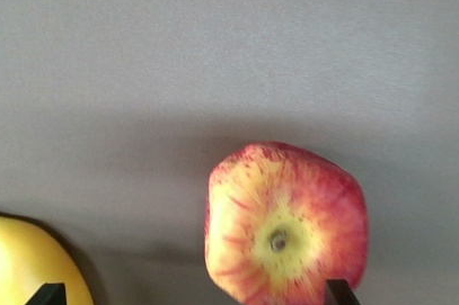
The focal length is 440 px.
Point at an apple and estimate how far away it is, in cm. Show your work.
Pixel: (285, 220)
Edge pixels: (204, 229), (367, 229)
Size in pixels = 367 − 204 = 163 px
True size ≈ 6.1 cm
Distance from the camera = focal length × true size ÷ size in pixels = 440 × 6.1 ÷ 163 = 16.5 cm
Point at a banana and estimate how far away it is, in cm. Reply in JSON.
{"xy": [17, 256], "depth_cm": 20.6}
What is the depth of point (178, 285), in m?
0.227
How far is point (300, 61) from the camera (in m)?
0.216
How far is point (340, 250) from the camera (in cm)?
16.1
